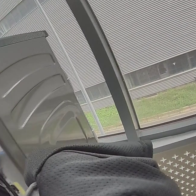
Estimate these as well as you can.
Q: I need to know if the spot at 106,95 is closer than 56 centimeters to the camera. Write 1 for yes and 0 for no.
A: 0
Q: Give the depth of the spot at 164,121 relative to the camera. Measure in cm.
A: 107.1 centimeters
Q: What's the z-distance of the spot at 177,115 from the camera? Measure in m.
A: 1.037 meters
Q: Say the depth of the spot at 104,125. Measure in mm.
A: 1139 millimeters
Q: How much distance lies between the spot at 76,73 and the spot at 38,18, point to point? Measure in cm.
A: 42.9 centimeters
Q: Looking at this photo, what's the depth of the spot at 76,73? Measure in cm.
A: 98.9 centimeters
